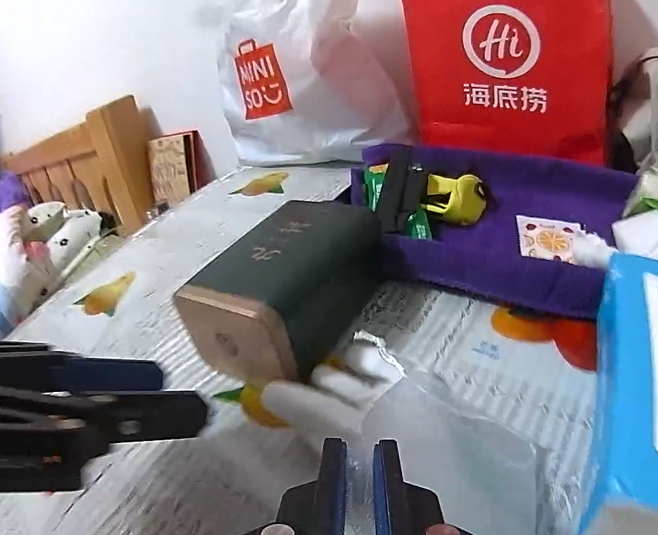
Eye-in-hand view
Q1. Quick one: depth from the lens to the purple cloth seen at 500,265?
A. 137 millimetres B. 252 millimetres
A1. B

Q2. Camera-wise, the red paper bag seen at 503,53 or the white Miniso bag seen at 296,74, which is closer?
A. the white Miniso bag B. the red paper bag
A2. B

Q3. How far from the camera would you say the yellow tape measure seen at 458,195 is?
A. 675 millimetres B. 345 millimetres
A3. B

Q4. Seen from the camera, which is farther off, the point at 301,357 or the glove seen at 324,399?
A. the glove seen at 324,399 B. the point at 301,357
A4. B

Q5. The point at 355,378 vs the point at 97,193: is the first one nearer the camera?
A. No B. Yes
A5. B

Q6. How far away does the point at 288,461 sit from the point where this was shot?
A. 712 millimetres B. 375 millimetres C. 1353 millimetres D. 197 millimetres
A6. D

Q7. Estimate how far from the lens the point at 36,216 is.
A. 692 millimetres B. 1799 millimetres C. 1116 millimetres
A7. C

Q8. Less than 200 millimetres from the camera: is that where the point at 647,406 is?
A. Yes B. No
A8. A

